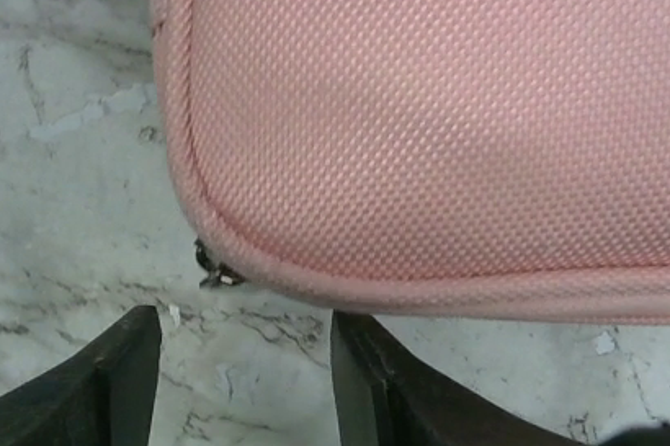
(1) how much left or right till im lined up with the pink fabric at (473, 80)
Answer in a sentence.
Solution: The lateral shift required before the jaws line up with the pink fabric at (473, 80) is 0.04 m to the right.
